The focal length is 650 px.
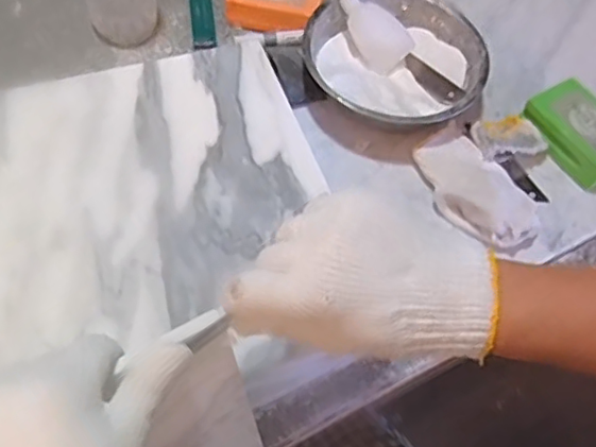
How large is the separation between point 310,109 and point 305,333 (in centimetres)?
30.5

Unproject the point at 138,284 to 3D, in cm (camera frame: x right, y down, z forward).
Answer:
(-11.6, 4.4, 46.2)

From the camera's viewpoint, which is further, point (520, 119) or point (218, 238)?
point (520, 119)

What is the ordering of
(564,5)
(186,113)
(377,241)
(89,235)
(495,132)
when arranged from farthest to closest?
(564,5) → (495,132) → (186,113) → (89,235) → (377,241)

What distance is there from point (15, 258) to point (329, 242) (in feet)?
0.866

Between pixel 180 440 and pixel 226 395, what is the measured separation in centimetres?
3.9

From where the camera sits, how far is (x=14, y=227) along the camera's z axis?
474 mm

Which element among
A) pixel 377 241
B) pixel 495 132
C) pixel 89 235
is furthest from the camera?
pixel 495 132

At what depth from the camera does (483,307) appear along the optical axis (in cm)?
32.9

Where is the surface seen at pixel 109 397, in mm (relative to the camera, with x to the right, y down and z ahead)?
(-95, 88, 318)

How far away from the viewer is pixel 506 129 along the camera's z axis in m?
0.609

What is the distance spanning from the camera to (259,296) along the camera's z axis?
12.96 inches

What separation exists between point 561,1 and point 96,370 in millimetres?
647

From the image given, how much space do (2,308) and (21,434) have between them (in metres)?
0.179

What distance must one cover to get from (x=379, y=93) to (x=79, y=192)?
0.903 ft

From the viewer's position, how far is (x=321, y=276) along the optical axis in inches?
12.44

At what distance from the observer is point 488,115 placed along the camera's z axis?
646mm

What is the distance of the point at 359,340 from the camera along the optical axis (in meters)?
0.329

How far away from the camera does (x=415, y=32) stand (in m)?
0.638

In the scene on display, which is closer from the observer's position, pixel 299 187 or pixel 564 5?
pixel 299 187

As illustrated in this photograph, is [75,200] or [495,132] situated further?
[495,132]

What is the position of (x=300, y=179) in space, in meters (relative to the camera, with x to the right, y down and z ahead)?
(0.001, -0.035, 0.527)

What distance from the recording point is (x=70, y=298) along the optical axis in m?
0.450
